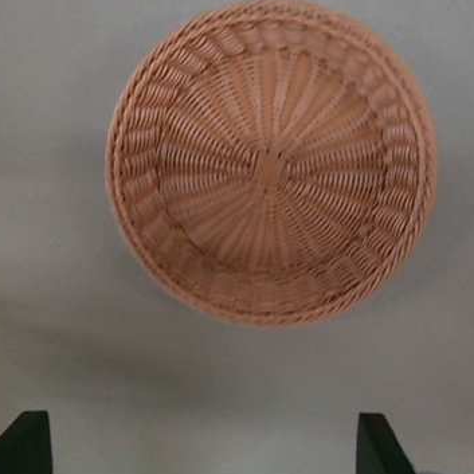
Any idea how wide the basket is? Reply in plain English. Measured across, the basket comes to 29.0 cm.
